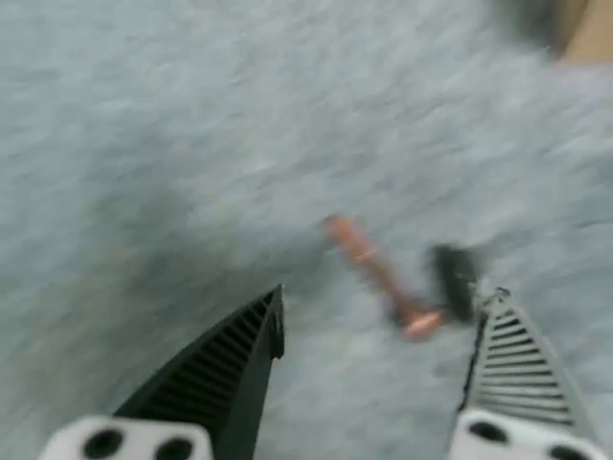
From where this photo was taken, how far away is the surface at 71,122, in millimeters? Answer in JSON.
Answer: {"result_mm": 265}
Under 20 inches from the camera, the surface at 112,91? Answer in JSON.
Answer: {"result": true}
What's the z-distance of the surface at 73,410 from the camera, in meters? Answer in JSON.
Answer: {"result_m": 0.214}
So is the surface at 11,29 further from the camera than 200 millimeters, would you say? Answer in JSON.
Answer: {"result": true}
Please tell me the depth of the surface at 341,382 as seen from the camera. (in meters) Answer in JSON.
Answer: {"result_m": 0.196}
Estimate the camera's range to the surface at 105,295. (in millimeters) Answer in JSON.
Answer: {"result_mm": 229}
